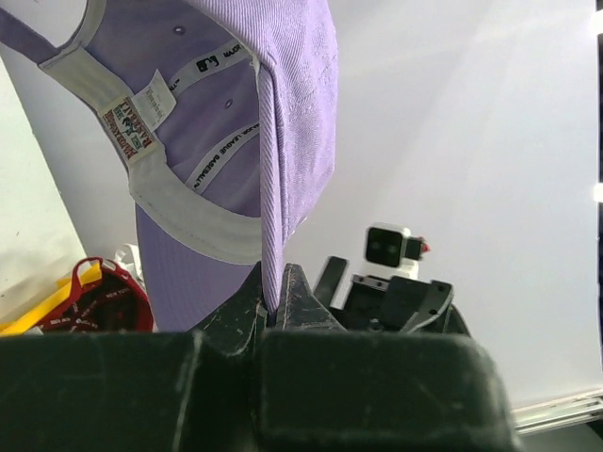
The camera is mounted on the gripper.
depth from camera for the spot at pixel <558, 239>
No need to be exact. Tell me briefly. Looks like 0.72 metres.
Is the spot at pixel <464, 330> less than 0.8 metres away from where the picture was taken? Yes.
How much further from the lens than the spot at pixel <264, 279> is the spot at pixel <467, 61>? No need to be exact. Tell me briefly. by 0.52 metres
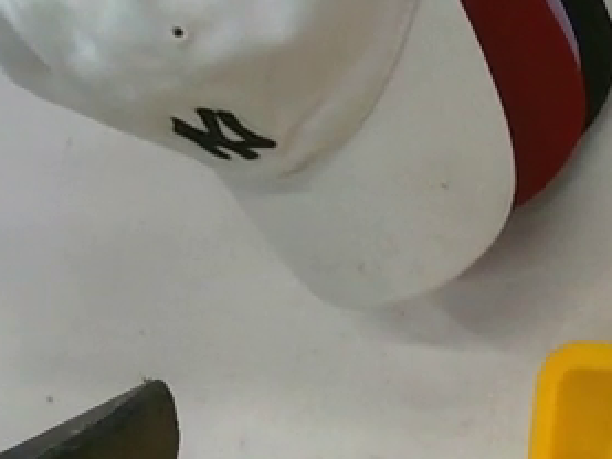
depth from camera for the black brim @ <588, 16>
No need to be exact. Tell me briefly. Looks like 0.40 metres.
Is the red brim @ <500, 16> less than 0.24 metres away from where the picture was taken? No.
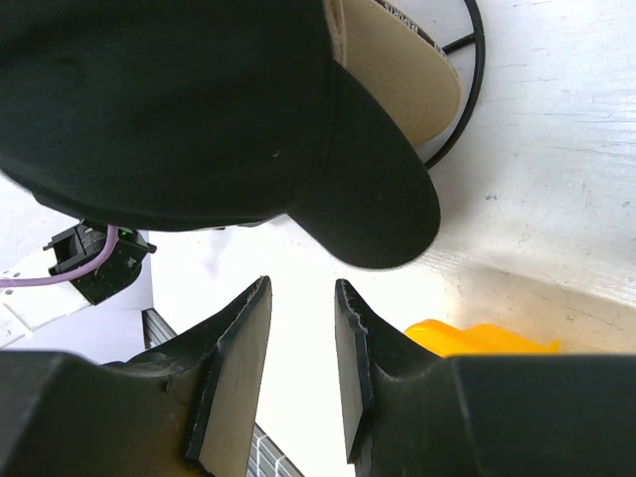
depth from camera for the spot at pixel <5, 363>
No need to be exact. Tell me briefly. Looks like 0.03 metres.
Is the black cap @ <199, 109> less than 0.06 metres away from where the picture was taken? No.
